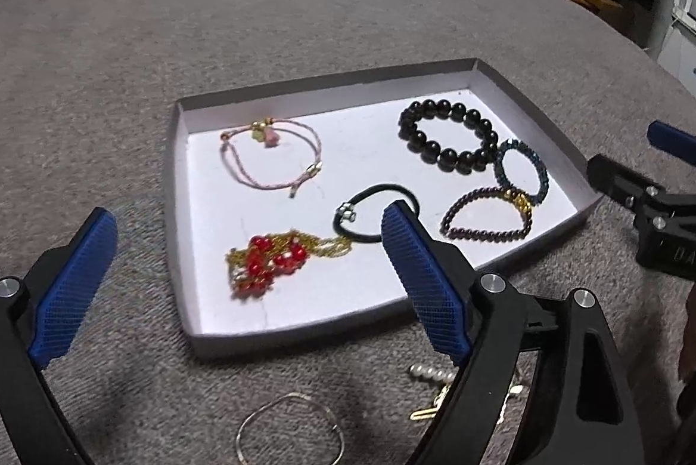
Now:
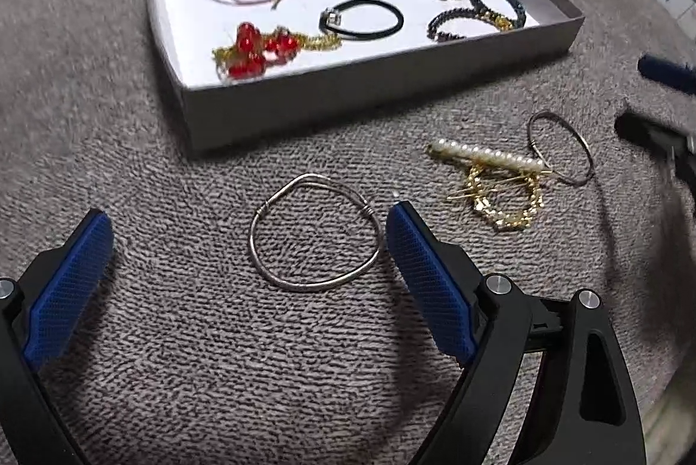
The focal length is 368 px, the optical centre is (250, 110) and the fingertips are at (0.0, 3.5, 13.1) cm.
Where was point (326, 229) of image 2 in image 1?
[299, 438]
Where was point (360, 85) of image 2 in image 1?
[352, 324]
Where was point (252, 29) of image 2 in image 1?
[263, 243]
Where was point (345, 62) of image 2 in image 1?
[339, 315]
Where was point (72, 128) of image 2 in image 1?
[96, 315]
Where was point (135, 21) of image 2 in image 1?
[157, 191]
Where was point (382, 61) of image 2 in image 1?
[374, 311]
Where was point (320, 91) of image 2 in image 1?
[315, 331]
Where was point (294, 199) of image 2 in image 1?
[278, 410]
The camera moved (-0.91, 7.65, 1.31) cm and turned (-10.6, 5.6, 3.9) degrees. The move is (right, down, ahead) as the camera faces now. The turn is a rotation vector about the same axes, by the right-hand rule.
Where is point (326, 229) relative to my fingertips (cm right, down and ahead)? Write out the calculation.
Match in image 1: (299, 438)
Lens distortion: too large to triangulate
Depth by eye ~ 12.7 cm
Right of the camera ~ 2.7 cm
Down from the camera ~ 4.3 cm
From the fingertips = (right, down, depth) - fingertips = (2.7, 4.3, 12.7) - (0.0, 3.5, 13.1) = (2.7, 0.8, -0.4) cm
Would the fingertips close on that exact spot? maybe
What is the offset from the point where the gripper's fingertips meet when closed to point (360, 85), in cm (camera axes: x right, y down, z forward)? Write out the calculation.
Match in image 1: (352, 324)
Lens distortion: too large to triangulate
Depth by eye ~ 15.1 cm
Right of the camera = (x - centre x) * depth / focal length = (360 - 250) * 15.1 / 368 = 4.5 cm
Down from the camera = (y - centre y) * depth / focal length = (85 - 110) * 15.1 / 368 = -1.0 cm
From the fingertips = (right, down, depth) - fingertips = (4.5, -1.0, 15.1) - (0.0, 3.5, 13.1) = (4.5, -4.5, 2.0) cm
Would the fingertips close on that exact spot? no
